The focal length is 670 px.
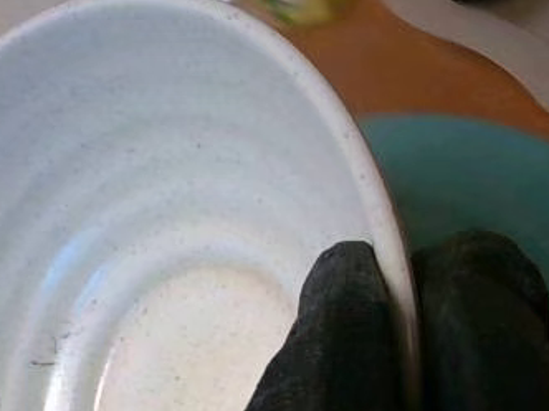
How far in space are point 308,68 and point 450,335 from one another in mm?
46

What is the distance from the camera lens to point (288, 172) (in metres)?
0.136

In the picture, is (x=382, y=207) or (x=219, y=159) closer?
(x=382, y=207)

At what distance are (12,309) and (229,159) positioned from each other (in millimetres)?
77

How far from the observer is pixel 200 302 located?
6.34 inches

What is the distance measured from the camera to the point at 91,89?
15.8 centimetres

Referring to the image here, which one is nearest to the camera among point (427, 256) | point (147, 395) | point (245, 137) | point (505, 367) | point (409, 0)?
point (505, 367)

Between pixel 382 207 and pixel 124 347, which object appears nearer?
pixel 382 207

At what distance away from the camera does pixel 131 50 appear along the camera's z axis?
5.73 inches

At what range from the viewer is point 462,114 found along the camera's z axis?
11.28 inches

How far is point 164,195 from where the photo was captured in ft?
0.546

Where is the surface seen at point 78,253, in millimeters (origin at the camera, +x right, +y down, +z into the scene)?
(-51, 12, 179)

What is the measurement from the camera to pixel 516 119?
0.263m

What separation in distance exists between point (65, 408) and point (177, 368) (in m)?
0.036

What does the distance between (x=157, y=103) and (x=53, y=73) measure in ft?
0.082

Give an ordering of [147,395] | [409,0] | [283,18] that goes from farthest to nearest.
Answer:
[283,18] → [409,0] → [147,395]

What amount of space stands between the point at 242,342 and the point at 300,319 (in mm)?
75

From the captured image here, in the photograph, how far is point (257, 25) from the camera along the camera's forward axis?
0.345ft

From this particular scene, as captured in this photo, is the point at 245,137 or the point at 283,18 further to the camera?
the point at 283,18

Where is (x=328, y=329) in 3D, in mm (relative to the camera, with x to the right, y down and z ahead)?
(6, 13, 70)

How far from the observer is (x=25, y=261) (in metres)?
0.181

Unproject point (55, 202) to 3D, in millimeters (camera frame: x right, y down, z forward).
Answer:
(-56, -1, 177)
